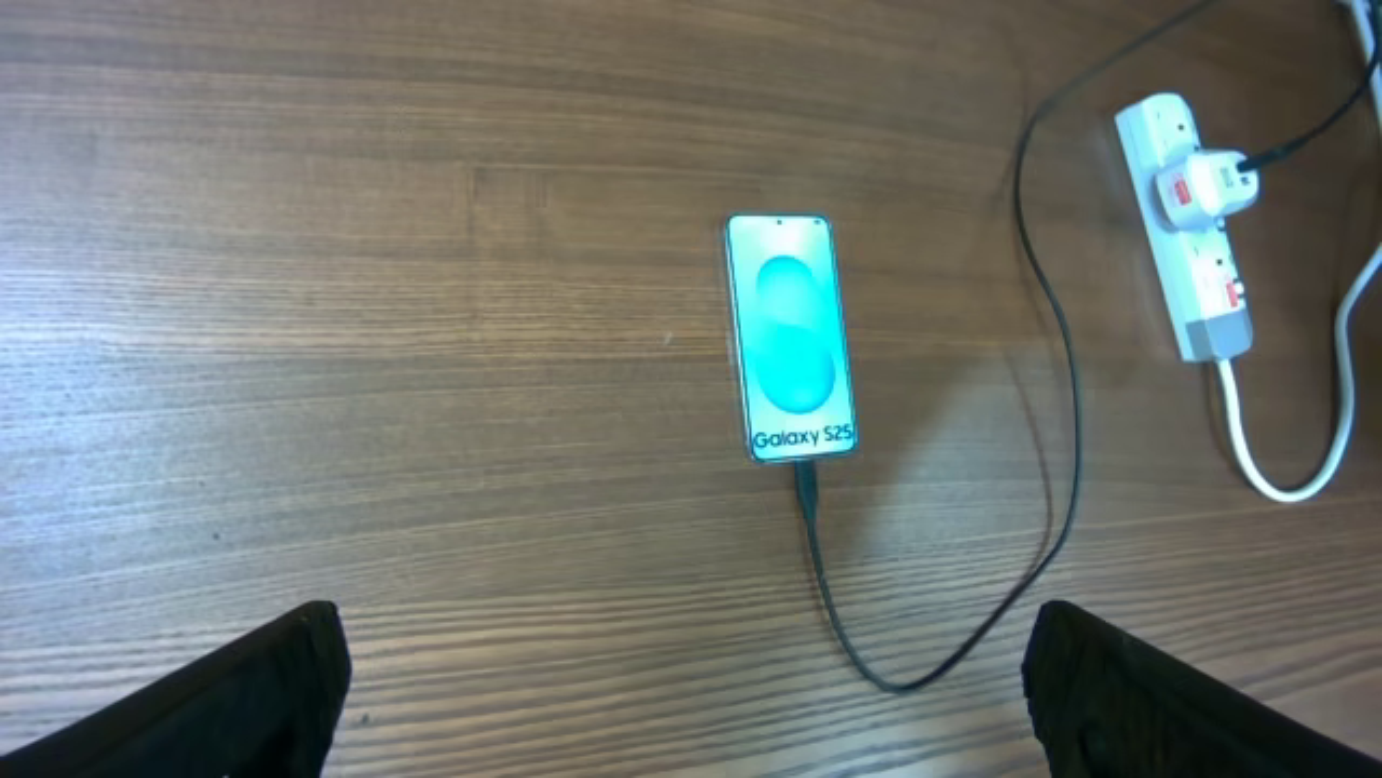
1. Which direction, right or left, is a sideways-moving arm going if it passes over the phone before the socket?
right
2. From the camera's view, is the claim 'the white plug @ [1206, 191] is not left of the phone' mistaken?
no
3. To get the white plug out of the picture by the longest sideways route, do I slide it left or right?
left
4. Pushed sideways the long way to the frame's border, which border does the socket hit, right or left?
left
